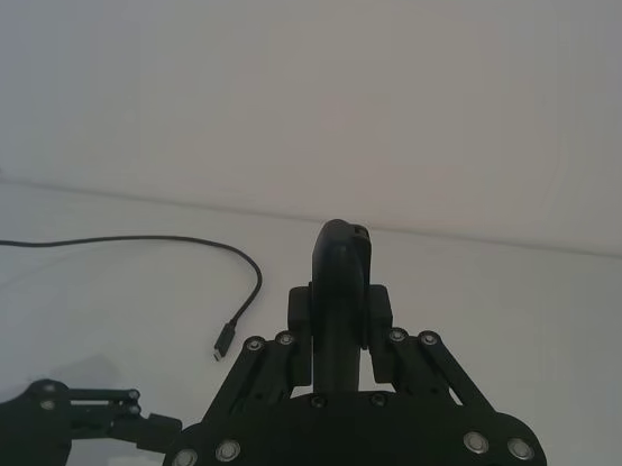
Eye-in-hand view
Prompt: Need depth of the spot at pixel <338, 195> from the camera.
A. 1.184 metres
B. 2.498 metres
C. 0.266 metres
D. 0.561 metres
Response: D

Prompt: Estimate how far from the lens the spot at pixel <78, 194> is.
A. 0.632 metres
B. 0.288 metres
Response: A

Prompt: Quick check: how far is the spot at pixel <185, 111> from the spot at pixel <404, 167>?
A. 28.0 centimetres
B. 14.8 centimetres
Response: A

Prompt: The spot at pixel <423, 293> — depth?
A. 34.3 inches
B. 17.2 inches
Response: B

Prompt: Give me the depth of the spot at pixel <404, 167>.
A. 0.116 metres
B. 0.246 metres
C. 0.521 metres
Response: C

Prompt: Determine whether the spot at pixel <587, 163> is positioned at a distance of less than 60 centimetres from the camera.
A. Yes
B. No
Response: A

